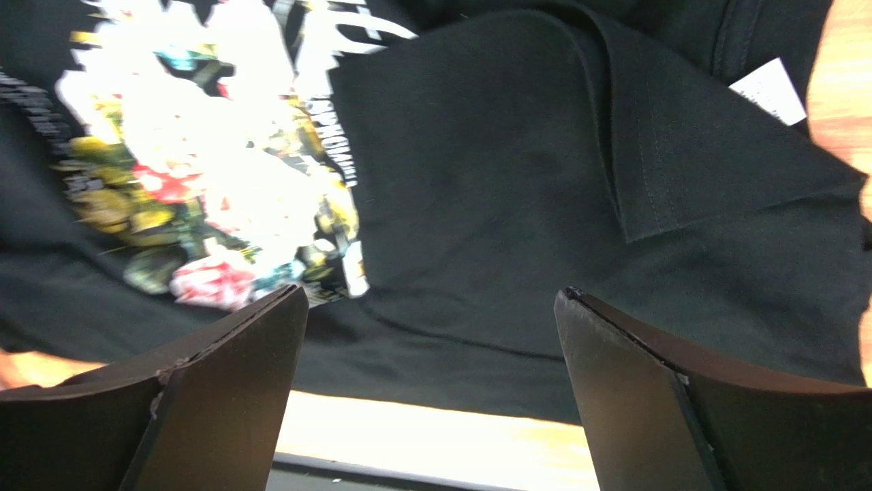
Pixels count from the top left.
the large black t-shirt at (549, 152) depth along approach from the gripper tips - 5.8 cm.
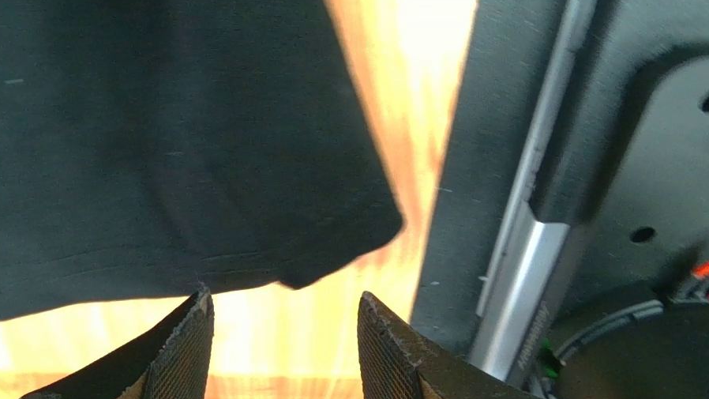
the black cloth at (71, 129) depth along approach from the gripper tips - 2.9 cm.
